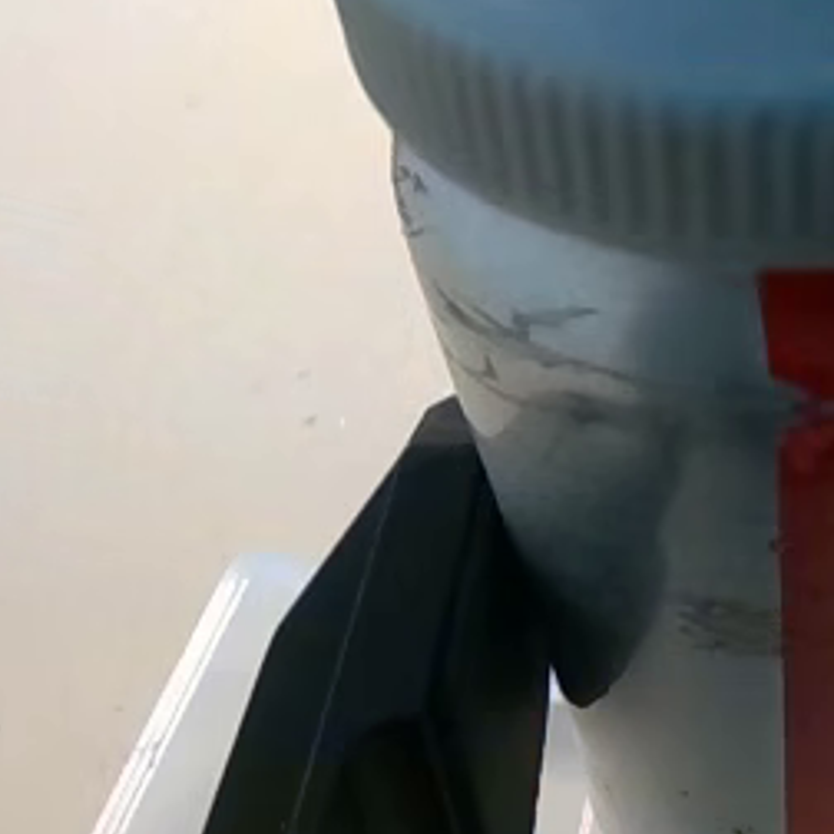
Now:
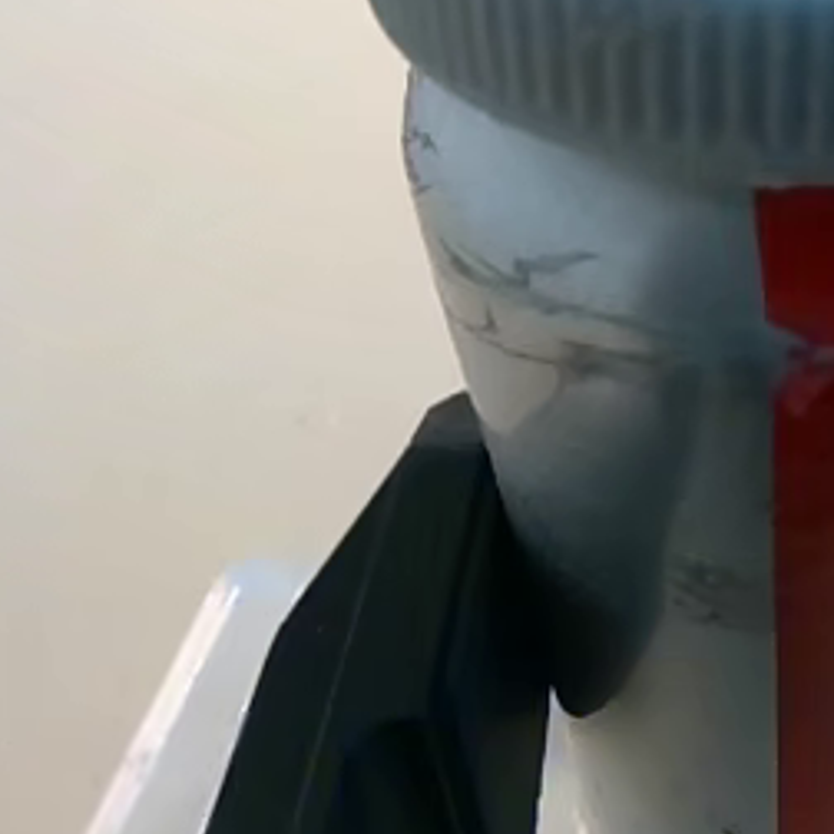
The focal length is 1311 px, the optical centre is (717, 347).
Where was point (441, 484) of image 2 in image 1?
on the gripper
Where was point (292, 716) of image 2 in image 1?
on the gripper
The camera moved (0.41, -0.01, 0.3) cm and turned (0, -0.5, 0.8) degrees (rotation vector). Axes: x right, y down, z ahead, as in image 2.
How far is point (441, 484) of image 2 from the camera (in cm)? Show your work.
In image 1: it moves with the camera, so can't triangulate
Estimated depth ≈ 9.6 cm
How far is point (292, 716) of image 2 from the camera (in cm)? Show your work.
In image 1: it moves with the camera, so can't triangulate
Estimated depth ≈ 7.8 cm
